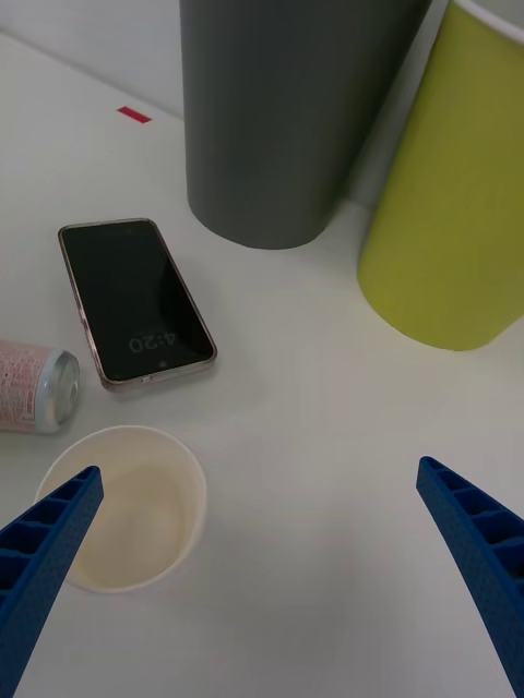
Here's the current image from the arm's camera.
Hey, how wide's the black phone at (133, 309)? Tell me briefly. Best guess: 3.1 in.
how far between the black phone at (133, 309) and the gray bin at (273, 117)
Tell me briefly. Estimated: 6.9 in.
